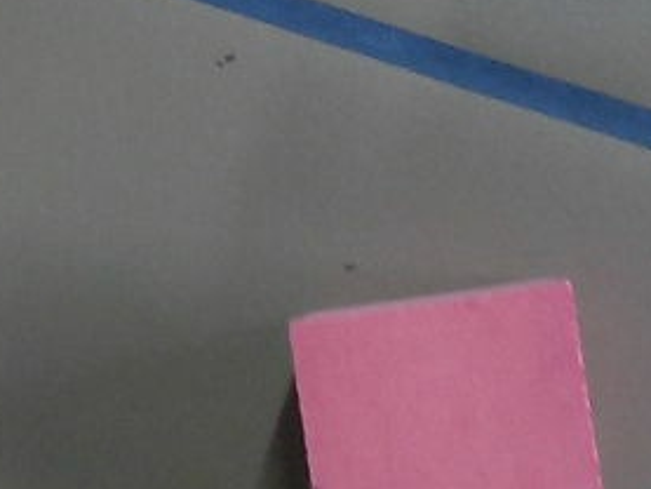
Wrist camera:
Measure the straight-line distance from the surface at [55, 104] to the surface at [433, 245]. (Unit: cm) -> 11.0
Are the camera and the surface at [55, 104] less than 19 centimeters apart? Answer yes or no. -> no
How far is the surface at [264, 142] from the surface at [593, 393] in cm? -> 11.2
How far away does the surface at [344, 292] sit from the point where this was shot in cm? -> 29.3
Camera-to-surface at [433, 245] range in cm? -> 29.2
